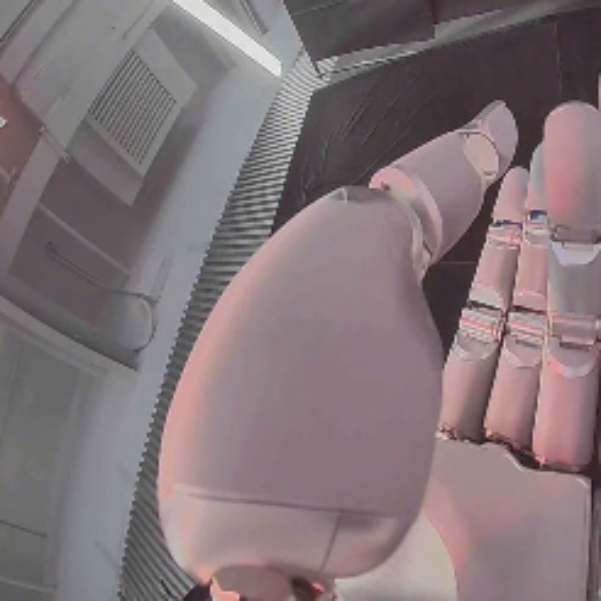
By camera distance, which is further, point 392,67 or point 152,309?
point 152,309

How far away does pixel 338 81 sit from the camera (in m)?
1.309

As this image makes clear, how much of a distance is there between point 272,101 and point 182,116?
76.3cm

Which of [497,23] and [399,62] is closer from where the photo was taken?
[497,23]

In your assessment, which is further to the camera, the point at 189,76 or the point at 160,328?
the point at 189,76

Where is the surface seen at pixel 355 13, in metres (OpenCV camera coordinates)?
(0.158, -0.903, 1.091)

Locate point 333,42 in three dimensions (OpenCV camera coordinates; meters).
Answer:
(0.089, -0.865, 1.222)

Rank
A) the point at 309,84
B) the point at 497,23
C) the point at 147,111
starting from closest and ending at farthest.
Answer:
the point at 497,23
the point at 309,84
the point at 147,111

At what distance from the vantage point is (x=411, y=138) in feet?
3.030

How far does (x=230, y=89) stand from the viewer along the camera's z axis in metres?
2.181

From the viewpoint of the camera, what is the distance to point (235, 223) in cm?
143.3

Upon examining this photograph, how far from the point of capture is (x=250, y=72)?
211.8 cm

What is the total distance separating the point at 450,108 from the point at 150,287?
1624 mm

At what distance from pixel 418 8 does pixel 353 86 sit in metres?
0.370

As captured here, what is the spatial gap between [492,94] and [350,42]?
0.674 meters

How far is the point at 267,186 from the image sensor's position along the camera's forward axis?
1362 millimetres

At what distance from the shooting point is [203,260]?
1512mm

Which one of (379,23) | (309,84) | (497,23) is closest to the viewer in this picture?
(497,23)

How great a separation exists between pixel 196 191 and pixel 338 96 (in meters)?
0.981

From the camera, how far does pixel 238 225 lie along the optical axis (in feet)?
4.615

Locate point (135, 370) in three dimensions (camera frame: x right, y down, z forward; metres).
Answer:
(-0.839, 0.285, 1.624)

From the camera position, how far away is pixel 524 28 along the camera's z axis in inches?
29.99

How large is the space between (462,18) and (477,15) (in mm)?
59
